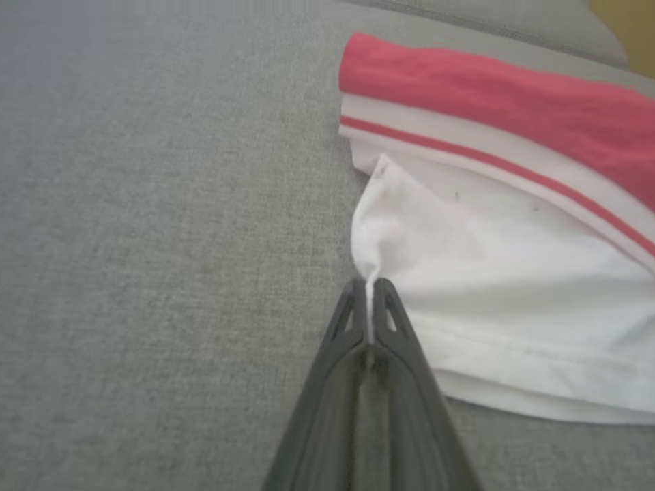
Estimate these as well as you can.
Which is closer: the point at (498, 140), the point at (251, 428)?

point at (251, 428)

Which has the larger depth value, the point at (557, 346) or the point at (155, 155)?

point at (155, 155)

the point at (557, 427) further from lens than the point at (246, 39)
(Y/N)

N.

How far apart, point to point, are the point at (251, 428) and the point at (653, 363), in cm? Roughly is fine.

14

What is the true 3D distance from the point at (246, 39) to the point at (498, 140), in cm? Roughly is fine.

16

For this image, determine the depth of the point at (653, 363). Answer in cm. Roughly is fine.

10

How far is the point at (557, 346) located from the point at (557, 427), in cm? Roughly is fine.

3

